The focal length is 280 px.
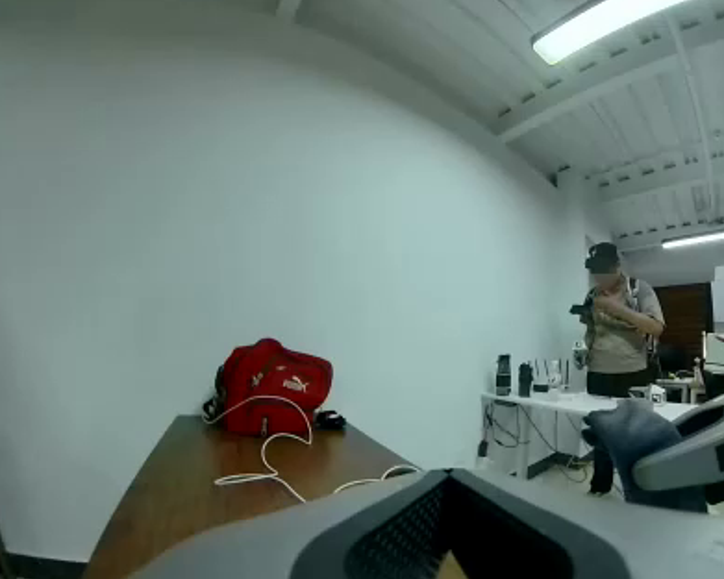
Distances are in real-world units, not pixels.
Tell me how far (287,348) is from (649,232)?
4819 mm

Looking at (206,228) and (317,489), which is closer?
(317,489)

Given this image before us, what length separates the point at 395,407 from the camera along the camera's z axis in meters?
1.280

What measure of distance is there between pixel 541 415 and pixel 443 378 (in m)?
0.959

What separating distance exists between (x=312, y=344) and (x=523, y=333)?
4.882ft

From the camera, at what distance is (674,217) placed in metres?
2.250

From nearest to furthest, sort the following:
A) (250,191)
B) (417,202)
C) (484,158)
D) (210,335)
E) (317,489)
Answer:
(317,489), (210,335), (250,191), (417,202), (484,158)

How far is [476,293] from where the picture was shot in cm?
162.1

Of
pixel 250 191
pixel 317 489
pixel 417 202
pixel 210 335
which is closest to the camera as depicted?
pixel 317 489

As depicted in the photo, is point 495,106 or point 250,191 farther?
point 495,106

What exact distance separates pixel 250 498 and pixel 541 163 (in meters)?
3.136

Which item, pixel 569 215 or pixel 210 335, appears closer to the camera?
pixel 210 335

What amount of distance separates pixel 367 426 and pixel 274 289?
727 mm

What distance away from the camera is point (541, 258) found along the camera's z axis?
200.7 cm

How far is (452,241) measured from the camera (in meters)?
1.599

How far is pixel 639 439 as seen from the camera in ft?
0.371

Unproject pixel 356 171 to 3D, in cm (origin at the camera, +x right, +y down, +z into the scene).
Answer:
(-4.2, -58.7, 139.6)

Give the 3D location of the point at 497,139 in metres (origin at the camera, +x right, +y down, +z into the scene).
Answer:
(1.011, -1.257, 1.999)

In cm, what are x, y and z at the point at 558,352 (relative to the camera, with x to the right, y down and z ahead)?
(165.3, 50.2, 194.8)

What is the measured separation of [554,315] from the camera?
1.991 m

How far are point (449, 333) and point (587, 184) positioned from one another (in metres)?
2.482

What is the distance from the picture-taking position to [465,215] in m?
1.682

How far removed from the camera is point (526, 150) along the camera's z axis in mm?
2202
